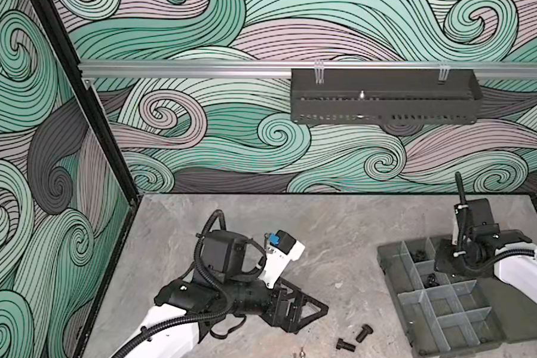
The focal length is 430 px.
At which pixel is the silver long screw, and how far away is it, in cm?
(295, 355), 93.2 cm
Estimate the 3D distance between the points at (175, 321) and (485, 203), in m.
0.552
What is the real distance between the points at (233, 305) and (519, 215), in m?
0.881
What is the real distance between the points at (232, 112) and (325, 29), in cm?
31.1
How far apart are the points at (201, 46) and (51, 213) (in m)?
0.476
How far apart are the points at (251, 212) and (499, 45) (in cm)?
72.8
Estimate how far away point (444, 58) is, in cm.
96.4
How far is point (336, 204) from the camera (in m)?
1.225
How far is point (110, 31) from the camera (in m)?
0.919
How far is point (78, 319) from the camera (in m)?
1.006
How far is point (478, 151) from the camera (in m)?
1.173
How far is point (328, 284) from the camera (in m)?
1.047
